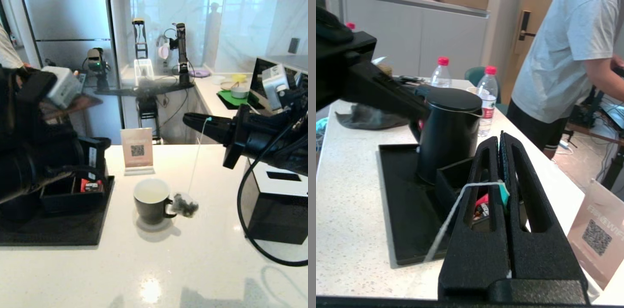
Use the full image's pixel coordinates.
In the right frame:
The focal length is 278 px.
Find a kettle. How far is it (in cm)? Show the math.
Pixel: (448, 132)
Edges: (420, 135), (476, 137)
Apparent size = sqrt((476 - 420)^2 + (137 - 135)^2) = 56 px
Real size ≈ 11.8 cm
Depth = focal length * real size / apparent size = 278 * 11.8 / 56 = 58.6 cm
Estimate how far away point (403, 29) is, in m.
2.04
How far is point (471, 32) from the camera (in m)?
2.20
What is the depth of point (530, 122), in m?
1.30
